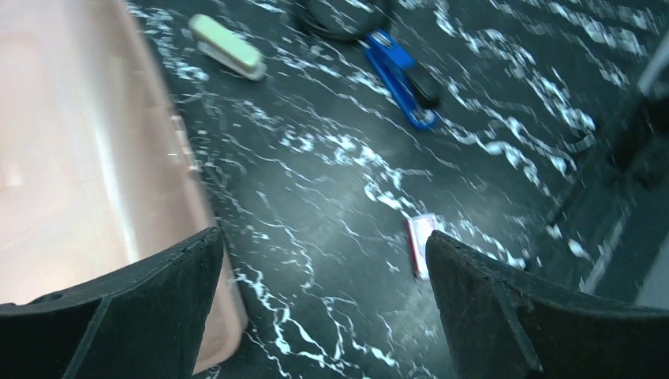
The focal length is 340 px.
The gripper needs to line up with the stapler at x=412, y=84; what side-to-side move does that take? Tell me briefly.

10.8 centimetres right or so.

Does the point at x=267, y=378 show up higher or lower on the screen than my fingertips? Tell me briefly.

The point at x=267, y=378 is lower in the image.

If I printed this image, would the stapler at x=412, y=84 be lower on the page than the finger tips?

No.

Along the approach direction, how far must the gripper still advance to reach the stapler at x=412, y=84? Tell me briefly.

29.8 centimetres.

